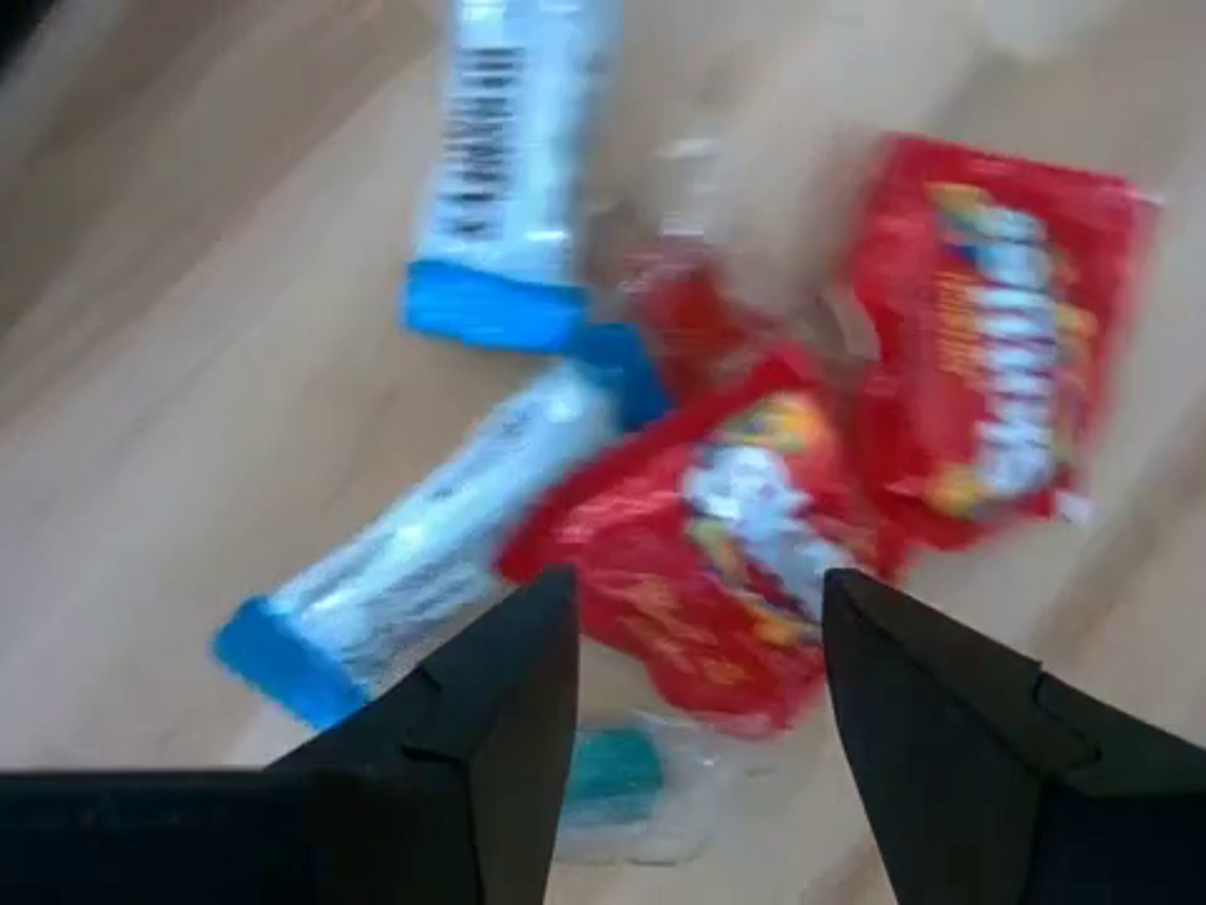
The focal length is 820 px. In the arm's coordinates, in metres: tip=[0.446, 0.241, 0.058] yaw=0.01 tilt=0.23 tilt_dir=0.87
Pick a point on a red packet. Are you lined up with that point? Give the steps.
Red packet: pixel (704, 524)
Spot straight below the gripper: (662, 541)
Offset right in the image ≈ 0.007 m
Offset up in the image ≈ 0.003 m
Image right, in the arm's axes = (cos(yaw), sin(yaw)) = (cos(0.01), sin(0.01)) = (1.000, 0.010)
Image up, in the arm's axes = (-sin(yaw), cos(yaw)) = (-0.010, 1.000)
Move = offset right * image right + offset up * image up = 0.007 * (1.000, 0.010) + 0.003 * (-0.010, 1.000) = (0.007, 0.003) m
Target = tip + move = (0.446, 0.241) + (0.007, 0.003) = (0.453, 0.244) m
Distance to move = sqrt(0.007^2 + 0.003^2) = 0.008 m
Lined up (within 0.02 m)? 0.008 < 0.02, so yes
